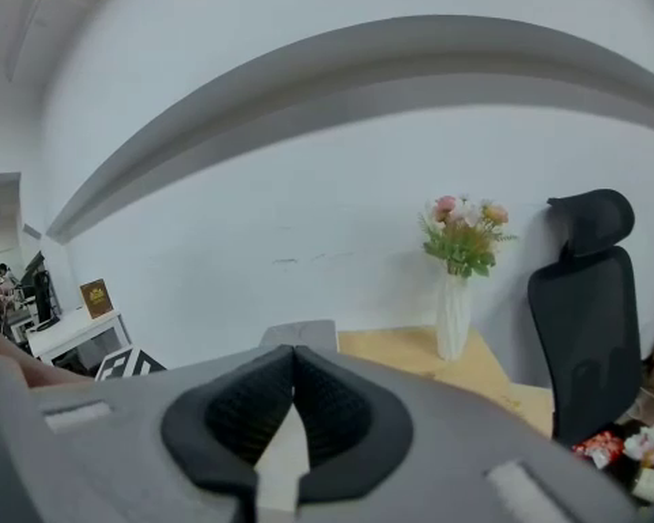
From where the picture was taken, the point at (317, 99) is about 481 mm away.
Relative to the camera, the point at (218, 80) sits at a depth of 355 mm.
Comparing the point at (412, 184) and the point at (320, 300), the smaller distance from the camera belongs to the point at (412, 184).
